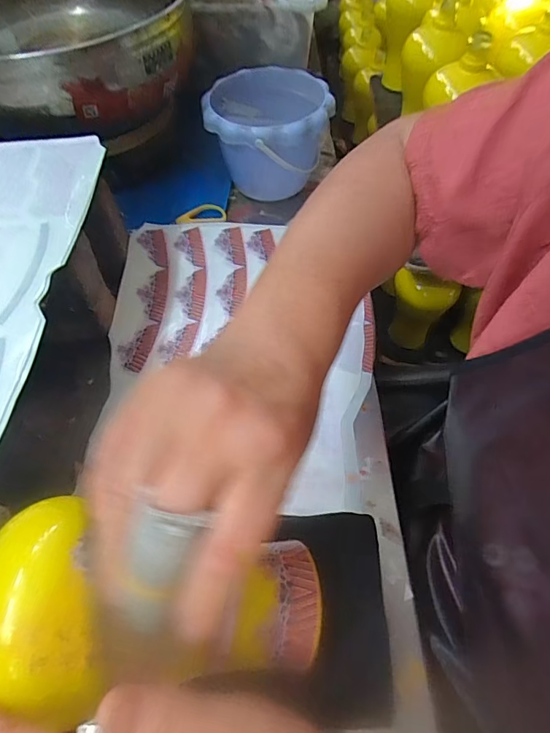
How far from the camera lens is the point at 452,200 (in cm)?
26.8

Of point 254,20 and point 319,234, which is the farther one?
point 254,20

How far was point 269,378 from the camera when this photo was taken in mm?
195

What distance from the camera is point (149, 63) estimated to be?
0.47m

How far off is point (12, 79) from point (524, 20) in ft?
2.74

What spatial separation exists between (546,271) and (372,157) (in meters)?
0.14

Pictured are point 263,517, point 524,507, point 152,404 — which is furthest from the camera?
point 524,507

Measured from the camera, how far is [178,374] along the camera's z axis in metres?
0.18

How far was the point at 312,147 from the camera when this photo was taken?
1.765 ft

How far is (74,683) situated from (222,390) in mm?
135

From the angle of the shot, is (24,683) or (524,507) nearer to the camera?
(24,683)

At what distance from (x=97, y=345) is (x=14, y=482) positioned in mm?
153

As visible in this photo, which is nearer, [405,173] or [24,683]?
[24,683]

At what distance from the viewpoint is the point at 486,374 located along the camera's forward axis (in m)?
0.27

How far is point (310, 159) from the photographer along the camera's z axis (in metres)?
0.55

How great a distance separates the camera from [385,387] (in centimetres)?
53.1

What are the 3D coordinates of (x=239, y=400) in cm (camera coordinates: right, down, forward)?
(-1.3, 1.3, 16.8)

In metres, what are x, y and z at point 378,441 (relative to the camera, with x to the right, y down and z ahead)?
(0.096, 0.069, 0.408)

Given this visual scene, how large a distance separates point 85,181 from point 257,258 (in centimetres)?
20.8

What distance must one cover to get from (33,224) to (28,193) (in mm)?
46

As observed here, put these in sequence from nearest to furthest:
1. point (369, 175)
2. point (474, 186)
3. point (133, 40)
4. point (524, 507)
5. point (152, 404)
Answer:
1. point (152, 404)
2. point (524, 507)
3. point (474, 186)
4. point (369, 175)
5. point (133, 40)

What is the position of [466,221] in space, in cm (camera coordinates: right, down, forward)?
(11.9, -9.0, 27.5)

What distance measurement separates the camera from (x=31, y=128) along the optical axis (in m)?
0.49
